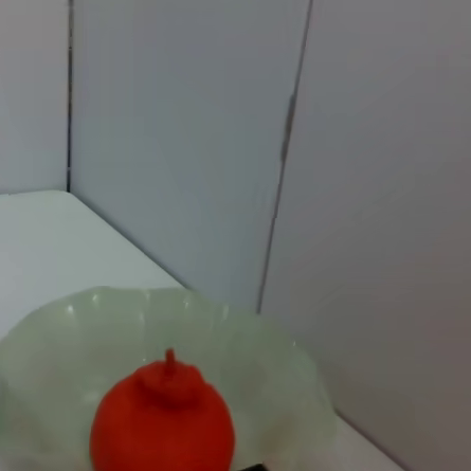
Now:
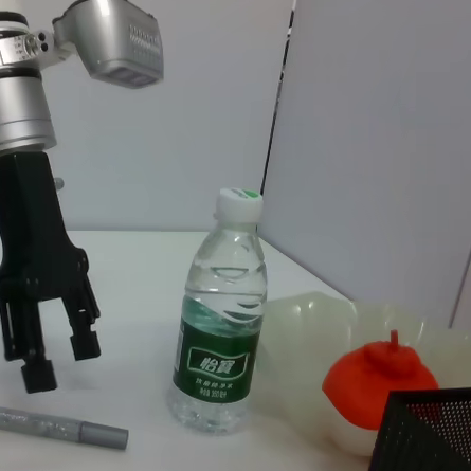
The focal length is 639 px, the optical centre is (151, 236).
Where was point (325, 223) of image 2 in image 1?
[133, 179]
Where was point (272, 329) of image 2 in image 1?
[42, 345]
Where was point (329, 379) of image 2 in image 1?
[97, 421]
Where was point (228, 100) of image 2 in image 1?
[11, 31]
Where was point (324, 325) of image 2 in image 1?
[112, 324]
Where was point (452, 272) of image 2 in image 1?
[258, 241]
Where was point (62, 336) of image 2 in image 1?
out of view
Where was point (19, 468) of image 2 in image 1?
out of view
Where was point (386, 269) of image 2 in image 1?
[195, 234]
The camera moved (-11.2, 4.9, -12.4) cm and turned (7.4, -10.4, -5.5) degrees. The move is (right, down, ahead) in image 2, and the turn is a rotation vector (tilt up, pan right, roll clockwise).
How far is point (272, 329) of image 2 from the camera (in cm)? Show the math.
In image 1: (42, 345)
Lens distortion: small
Without the rotation = (42, 345) rotated by (-7.4, 10.4, 5.5) degrees = (143, 424)
Shift in x = 143 - 272 = -129 px
Pixels from centre = 143 - 151 = -8 px
Depth = (focal length × move right - pixels from centre × move ahead) / shift = (639 × (-11.2) - (-8) × (-12.4)) / (-129) = (-7156.8 - 99.2) / (-129) = -7256 / (-129) = 56.2 cm
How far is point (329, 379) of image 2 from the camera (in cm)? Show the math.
In image 1: (97, 421)
Lens distortion: small
Without the rotation = (97, 421) rotated by (-7.4, 10.4, 5.5) degrees = (191, 513)
Shift in x = 191 - 329 = -138 px
Pixels from centre = 191 - 151 = 40 px
Depth = (focal length × move right - pixels from centre × move ahead) / shift = (639 × (-11.2) - 40 × (-12.4)) / (-138) = (-7156.8 - (-496)) / (-138) = -6660.8 / (-138) = 48.3 cm
